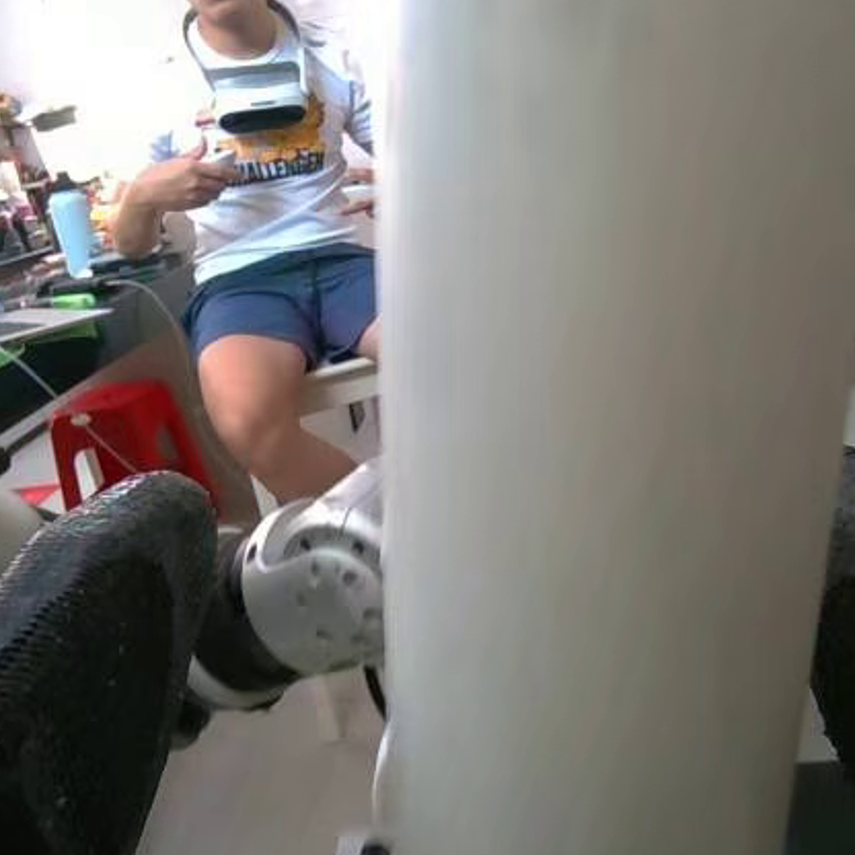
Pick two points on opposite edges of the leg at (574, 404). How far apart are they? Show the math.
True size ~ 3.5 cm
Edge pixels: (385, 396), (844, 417)
Size in the image = sqrt((844 - 385)**2 + (417 - 396)**2) = 459 px
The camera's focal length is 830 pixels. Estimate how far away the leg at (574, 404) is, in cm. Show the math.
Depth = focal length * true size / size in the image = 830 * 3.5 / 459 = 6.3 cm
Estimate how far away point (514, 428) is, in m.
0.060
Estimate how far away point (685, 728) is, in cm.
6.4
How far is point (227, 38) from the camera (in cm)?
109.8
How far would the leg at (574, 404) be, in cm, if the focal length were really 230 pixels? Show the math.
Depth = focal length * true size / size in the image = 230 * 3.5 / 459 = 1.8 cm
